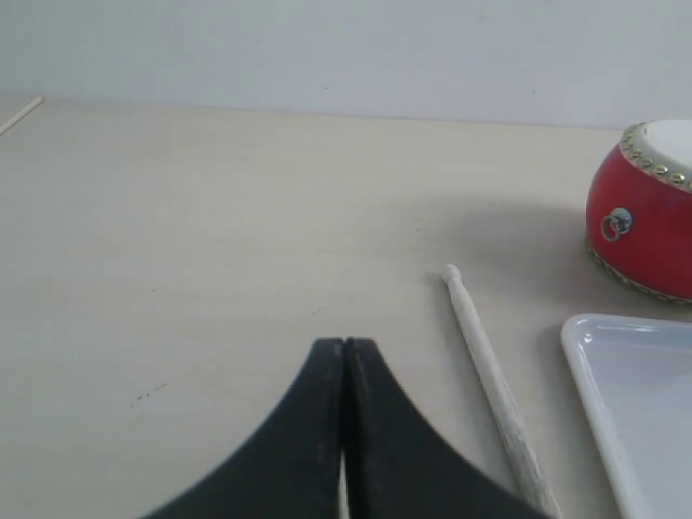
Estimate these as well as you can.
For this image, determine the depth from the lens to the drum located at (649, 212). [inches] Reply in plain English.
It's about 15 inches away.
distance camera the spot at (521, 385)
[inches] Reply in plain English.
That's 13 inches.
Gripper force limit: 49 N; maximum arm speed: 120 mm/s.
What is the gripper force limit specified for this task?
The gripper force limit is 49 N.
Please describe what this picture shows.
The picture shows a red drum with a pale top and metal studs, a pale stick, and part of a light-coloured tray on a table, with dark gripper fingers at the bottom edge and part of another pale, thin object at the far left.
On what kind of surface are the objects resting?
The objects are resting on a light beige, flat tabletop.
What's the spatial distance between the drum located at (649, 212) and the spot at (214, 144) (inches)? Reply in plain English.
Somewhere around 17 inches.
